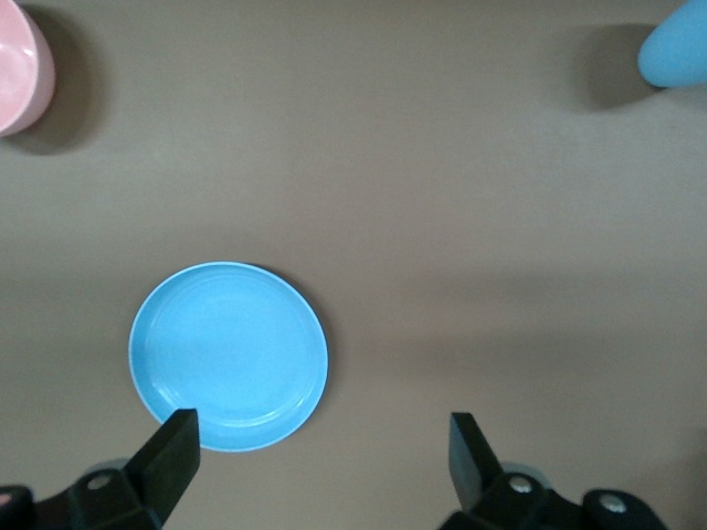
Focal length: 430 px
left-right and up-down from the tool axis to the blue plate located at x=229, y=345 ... left: 4.7 inches; down: 2.1 inches
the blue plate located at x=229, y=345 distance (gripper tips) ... 12.0 inches
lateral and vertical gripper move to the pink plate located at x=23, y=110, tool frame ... left: 10.5 inches; up: 6.6 inches
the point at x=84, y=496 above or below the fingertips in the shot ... below
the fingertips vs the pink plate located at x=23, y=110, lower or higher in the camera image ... lower
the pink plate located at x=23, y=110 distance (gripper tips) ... 15.0 inches
